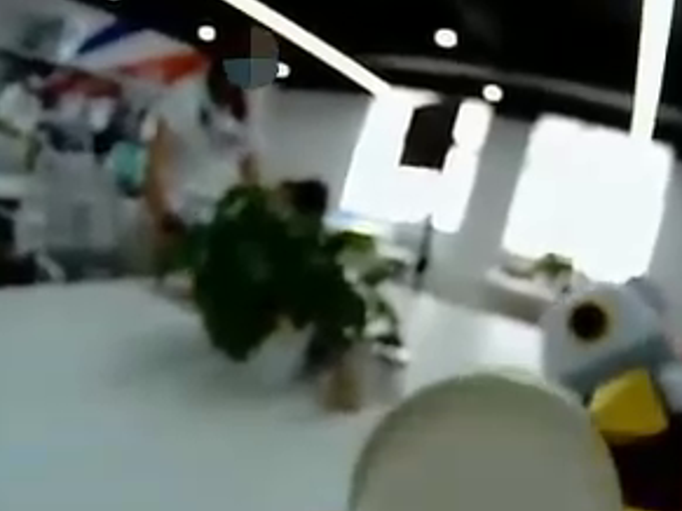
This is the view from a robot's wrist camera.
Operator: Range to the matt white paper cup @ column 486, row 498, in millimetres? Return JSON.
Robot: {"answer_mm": 85}
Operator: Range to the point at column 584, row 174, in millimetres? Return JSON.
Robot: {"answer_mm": 4907}
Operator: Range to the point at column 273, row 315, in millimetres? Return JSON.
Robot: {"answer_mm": 749}
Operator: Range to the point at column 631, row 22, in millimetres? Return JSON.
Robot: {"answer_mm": 2970}
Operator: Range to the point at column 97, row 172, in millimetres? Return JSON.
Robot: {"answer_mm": 2508}
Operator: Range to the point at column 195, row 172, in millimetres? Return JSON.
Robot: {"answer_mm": 1424}
